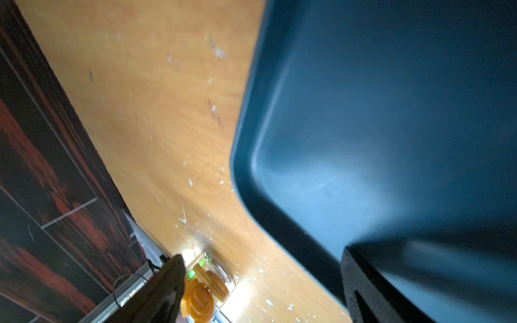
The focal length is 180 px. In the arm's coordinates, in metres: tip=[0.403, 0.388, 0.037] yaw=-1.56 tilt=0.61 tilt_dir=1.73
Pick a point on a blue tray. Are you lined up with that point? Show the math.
Blue tray: pixel (391, 111)
Where the gripper would land if it went straight down: (286, 228)
Gap right in the image ≈ 0.032 m
Gap up in the image ≈ 0.076 m
Image right, in the arm's axes = (cos(yaw), sin(yaw)) = (cos(-1.56), sin(-1.56)) = (0.011, -1.000)
Image up, in the arm's axes = (-sin(yaw), cos(yaw)) = (1.000, 0.011)
Move = gap right · image right + gap up · image up = 0.032 · (0.011, -1.000) + 0.076 · (1.000, 0.011) = (0.076, -0.031) m
Goal = tip + move = (0.403, 0.388) + (0.076, -0.031) = (0.479, 0.357) m
Distance to move = √(0.076² + (-0.031)²) = 0.082 m
Lined up (within 0.02 m)? 0.082 ≥ 0.02, so no
